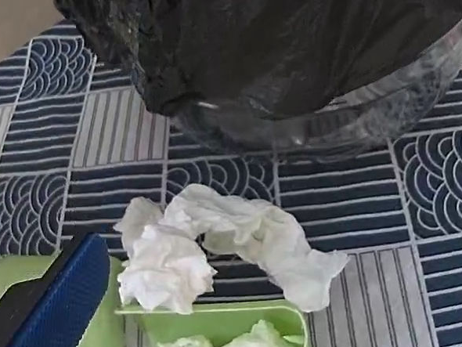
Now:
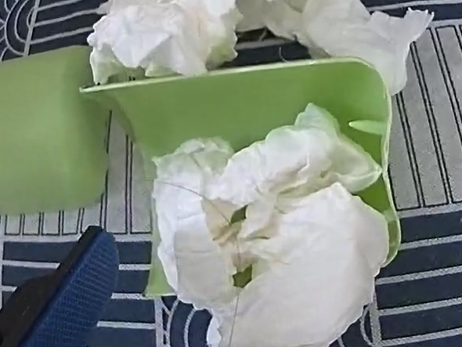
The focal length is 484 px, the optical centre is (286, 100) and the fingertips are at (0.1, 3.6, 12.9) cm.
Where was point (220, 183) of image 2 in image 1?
out of view
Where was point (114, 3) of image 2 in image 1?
[134, 259]
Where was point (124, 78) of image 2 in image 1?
[143, 308]
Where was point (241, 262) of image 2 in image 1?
out of view
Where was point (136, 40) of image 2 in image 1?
[151, 296]
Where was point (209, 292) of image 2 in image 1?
out of view
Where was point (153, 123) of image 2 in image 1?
[158, 324]
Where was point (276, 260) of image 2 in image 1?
out of view
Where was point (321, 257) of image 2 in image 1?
out of view
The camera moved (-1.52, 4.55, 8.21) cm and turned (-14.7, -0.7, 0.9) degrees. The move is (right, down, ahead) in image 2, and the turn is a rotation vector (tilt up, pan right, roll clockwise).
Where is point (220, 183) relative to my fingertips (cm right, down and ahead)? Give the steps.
Same point in image 1: out of view, so can't triangulate
Depth ≈ 12.6 cm
Right of the camera = (x - centre x) * depth / focal length = (220 - 286) * 12.6 / 484 = -1.7 cm
Down from the camera = (y - centre y) * depth / focal length = (183 - 100) * 12.6 / 484 = 2.2 cm
Offset = (right, down, depth) - fingertips = (-1.7, 2.2, 12.6) - (0.1, 3.6, 12.9) = (-1.8, -1.4, -0.3) cm
Between the fingers? maybe
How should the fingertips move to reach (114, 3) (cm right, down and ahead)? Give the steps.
Same point in image 1: (134, 259)
Lens distortion: too large to triangulate
Depth ≈ 12.9 cm
Right of the camera ≈ -4.9 cm
Down from the camera ≈ -2.8 cm
Offset = (right, down, depth) - fingertips = (-4.9, -2.8, 12.9) - (0.1, 3.6, 12.9) = (-5.0, -6.4, 0.0) cm
Between the fingers? no
